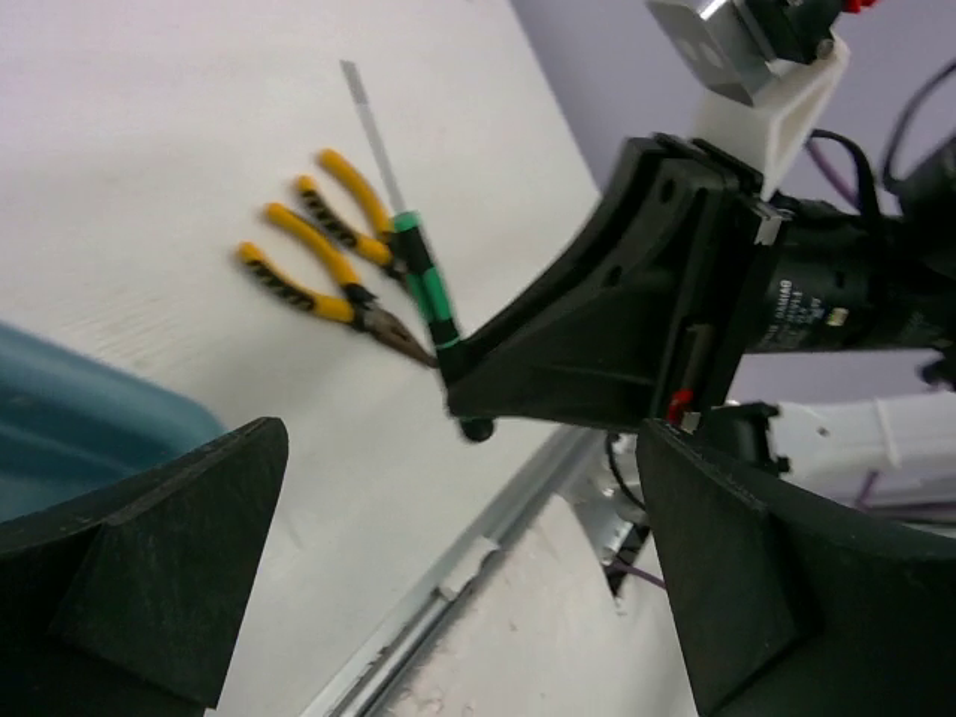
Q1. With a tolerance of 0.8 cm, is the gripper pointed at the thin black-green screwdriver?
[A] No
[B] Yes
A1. A

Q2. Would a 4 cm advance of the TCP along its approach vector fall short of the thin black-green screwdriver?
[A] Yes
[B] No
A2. A

